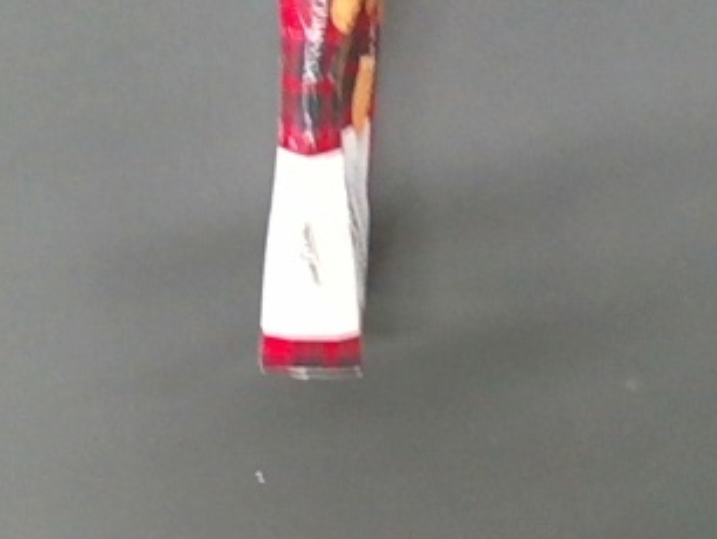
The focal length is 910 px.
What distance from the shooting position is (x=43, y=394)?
484mm

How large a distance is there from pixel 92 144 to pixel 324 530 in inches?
9.72

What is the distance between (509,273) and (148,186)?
186mm

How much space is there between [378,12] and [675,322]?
0.739ft

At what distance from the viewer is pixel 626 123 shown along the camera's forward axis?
447 millimetres

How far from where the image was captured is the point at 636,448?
50.5 centimetres

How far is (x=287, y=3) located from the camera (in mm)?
326

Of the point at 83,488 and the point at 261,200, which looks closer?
the point at 261,200

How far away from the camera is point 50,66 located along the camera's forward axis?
0.43 metres

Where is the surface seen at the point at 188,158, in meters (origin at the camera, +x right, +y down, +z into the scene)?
(-0.081, -0.053, 0.446)

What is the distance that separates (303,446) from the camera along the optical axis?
0.50m

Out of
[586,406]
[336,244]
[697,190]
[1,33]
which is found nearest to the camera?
[336,244]

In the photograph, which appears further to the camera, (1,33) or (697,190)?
(697,190)

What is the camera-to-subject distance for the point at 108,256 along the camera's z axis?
46.1cm

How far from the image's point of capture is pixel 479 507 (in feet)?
1.69

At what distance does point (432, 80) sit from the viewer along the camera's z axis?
43.8 centimetres

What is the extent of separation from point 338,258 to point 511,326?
0.16 meters

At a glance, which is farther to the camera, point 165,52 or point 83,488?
point 83,488

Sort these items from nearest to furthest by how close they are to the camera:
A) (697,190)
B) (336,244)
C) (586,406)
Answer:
(336,244) < (697,190) < (586,406)

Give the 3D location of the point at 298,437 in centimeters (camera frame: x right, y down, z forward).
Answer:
(-3.3, 9.3, 49.6)

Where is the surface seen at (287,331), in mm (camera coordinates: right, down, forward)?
(-28, 25, 364)

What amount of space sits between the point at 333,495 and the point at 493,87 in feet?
0.78

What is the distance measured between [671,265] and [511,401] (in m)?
0.11
